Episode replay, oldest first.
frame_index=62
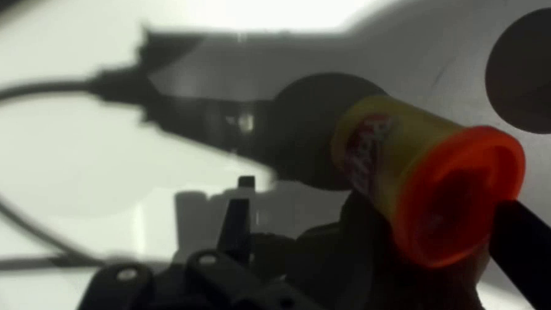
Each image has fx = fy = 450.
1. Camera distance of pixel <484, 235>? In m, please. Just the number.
0.155
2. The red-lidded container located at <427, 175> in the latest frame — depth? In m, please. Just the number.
0.135
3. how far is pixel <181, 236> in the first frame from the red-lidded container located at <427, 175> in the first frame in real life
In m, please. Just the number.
0.124
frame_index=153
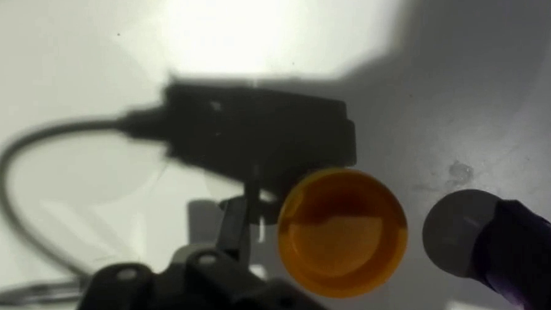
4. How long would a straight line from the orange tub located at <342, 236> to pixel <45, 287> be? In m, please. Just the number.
0.156
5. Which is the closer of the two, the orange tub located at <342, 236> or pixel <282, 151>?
orange tub located at <342, 236>
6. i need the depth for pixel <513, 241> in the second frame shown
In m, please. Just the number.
0.143
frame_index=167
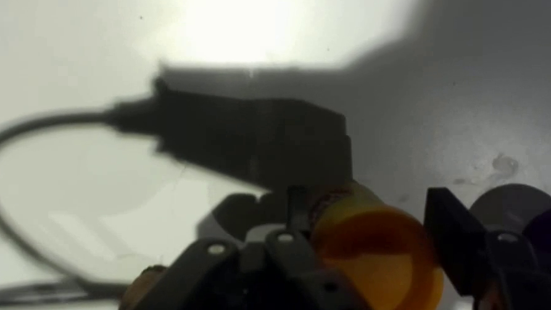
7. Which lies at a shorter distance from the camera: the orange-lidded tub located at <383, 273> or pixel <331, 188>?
orange-lidded tub located at <383, 273>
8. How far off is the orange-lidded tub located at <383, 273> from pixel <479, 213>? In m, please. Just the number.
0.088
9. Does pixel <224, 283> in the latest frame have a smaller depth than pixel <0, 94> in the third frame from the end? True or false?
True
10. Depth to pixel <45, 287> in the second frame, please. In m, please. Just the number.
0.232
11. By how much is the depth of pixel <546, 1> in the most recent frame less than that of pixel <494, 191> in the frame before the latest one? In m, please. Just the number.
0.032
